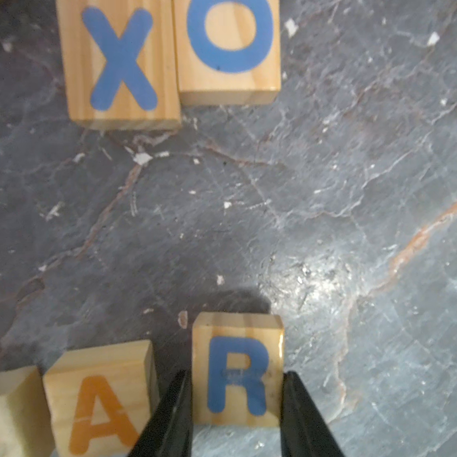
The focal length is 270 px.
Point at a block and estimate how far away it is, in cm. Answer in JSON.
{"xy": [237, 341], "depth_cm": 8.7}
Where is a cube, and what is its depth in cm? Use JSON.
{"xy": [116, 37], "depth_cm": 7.2}
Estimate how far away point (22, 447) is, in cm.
8.4
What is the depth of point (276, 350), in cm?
8.8
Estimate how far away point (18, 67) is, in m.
0.08
